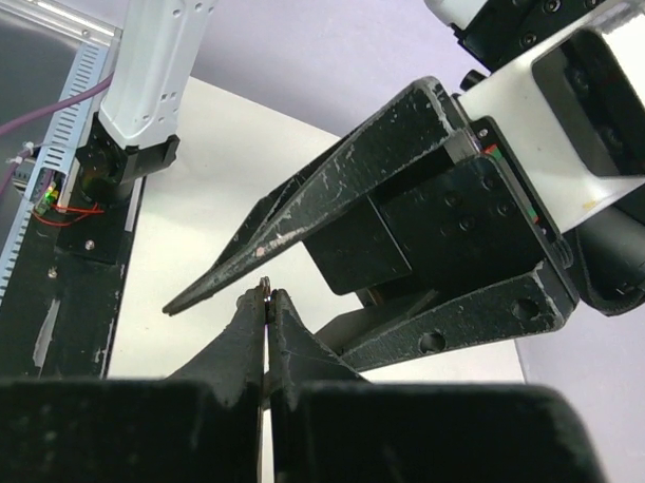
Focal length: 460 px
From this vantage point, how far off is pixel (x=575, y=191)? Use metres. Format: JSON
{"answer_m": 0.157}
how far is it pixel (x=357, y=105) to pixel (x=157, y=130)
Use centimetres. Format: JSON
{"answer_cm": 50.2}
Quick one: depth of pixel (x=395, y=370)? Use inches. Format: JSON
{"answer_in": 27.0}
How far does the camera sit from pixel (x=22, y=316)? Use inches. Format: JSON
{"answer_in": 17.0}
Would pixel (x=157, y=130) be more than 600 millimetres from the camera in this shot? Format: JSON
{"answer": false}
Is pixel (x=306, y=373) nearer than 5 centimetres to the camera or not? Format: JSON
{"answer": false}
